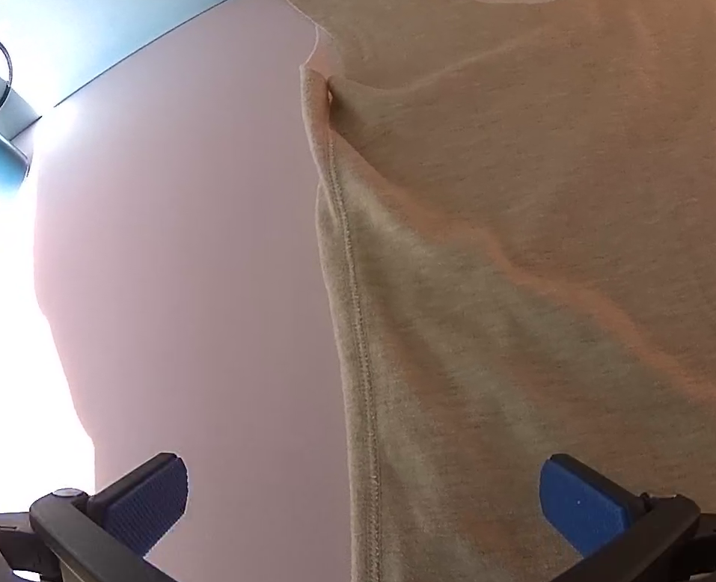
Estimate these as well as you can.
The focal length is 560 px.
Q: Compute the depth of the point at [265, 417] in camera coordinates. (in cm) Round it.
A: 21 cm
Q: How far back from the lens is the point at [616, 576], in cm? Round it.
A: 7 cm
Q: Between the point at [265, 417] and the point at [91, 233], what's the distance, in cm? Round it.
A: 17 cm
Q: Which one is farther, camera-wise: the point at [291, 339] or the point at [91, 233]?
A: The point at [91, 233]
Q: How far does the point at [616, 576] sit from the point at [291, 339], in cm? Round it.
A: 17 cm
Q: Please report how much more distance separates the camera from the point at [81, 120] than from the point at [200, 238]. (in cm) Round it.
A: 10 cm
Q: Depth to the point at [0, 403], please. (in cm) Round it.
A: 27 cm
